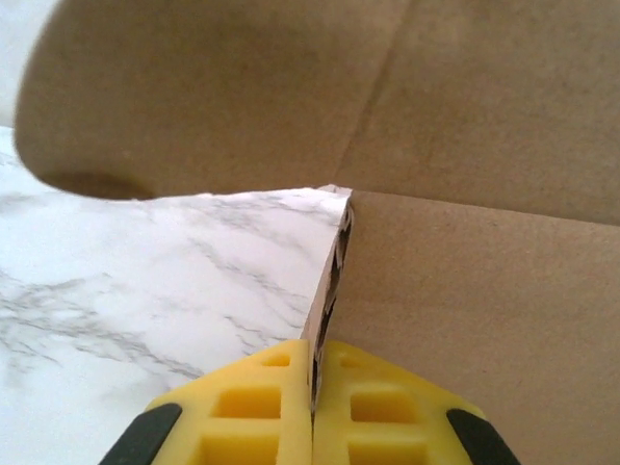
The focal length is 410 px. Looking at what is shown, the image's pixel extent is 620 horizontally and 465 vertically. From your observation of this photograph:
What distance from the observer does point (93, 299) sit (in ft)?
0.917

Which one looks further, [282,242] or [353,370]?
[282,242]

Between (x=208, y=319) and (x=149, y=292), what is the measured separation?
4.8 centimetres

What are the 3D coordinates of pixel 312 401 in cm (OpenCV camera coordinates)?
(0.0, 2.8, 6.7)

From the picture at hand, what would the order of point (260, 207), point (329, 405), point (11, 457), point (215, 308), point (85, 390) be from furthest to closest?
point (260, 207)
point (215, 308)
point (85, 390)
point (11, 457)
point (329, 405)

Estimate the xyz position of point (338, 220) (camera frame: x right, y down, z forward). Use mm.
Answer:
(29, -13, 420)

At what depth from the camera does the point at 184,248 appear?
1.104ft

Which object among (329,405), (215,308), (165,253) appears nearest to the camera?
(329,405)

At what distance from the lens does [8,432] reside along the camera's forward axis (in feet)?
0.688

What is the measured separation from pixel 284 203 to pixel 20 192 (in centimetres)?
22.9

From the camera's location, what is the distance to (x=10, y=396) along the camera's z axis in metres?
0.222

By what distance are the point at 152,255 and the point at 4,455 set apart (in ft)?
0.508

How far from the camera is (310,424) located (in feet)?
0.197

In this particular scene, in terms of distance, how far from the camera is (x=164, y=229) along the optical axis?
0.345 metres

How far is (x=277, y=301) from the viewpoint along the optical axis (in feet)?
1.054

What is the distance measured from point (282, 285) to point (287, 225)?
3.03 inches

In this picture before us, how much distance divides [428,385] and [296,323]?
0.805ft

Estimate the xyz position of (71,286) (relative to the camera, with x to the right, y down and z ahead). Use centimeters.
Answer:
(-16.7, 3.8, 28.2)

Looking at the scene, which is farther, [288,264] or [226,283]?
[288,264]

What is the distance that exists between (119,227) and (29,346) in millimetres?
117

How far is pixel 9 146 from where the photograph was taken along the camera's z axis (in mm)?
371

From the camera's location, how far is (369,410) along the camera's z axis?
0.072 m

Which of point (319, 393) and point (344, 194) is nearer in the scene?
point (319, 393)
